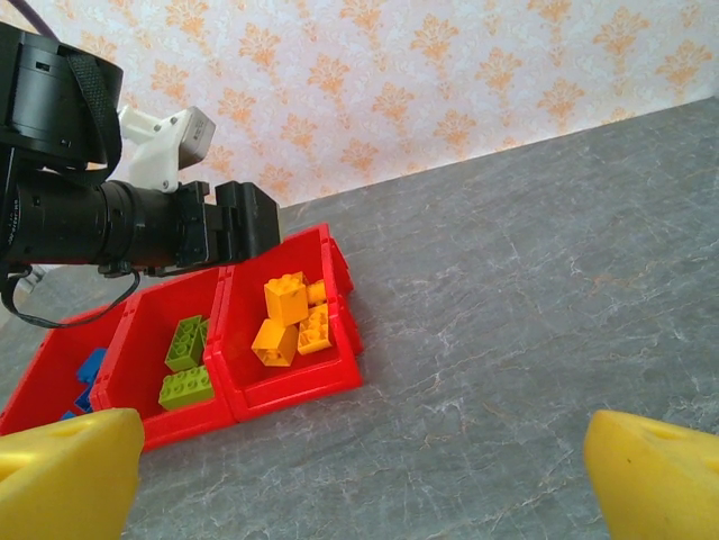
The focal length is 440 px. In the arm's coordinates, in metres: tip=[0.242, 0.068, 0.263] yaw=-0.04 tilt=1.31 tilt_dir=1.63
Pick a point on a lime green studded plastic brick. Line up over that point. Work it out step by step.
Lime green studded plastic brick: pixel (188, 387)
Spot straight below the gripper: below the picture
Gap right in the picture ≈ -0.275 m
Gap up in the picture ≈ 0.205 m
Picture right, in the arm's axes = (cos(yaw), sin(yaw)) = (cos(-0.04), sin(-0.04)) = (0.999, -0.040)
Picture up, in the arm's axes = (-sin(yaw), cos(yaw)) = (0.040, 0.999)
Move = gap right * picture right + gap up * picture up = -0.275 * (0.999, -0.040) + 0.205 * (0.040, 0.999) = (-0.267, 0.216) m
New position = tip + move = (0.242, 0.068) + (-0.267, 0.216) = (-0.025, 0.284) m
Length of the move = sqrt((-0.267)^2 + 0.216^2) = 0.343 m
Lined up already (within 0.02 m)? 0.343 >= 0.02, so no
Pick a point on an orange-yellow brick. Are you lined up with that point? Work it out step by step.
Orange-yellow brick: pixel (285, 293)
Spot straight below the gripper: below the picture
Gap right in the picture ≈ -0.163 m
Gap up in the picture ≈ 0.283 m
Picture right, in the arm's axes = (cos(yaw), sin(yaw)) = (cos(-0.04), sin(-0.04)) = (0.999, -0.040)
Picture up, in the arm's axes = (-sin(yaw), cos(yaw)) = (0.040, 0.999)
Move = gap right * picture right + gap up * picture up = -0.163 * (0.999, -0.040) + 0.283 * (0.040, 0.999) = (-0.152, 0.289) m
New position = tip + move = (0.242, 0.068) + (-0.152, 0.289) = (0.090, 0.357) m
Length of the move = sqrt((-0.152)^2 + 0.289^2) = 0.327 m
Lined up (within 0.02 m)? 0.327 >= 0.02, so no
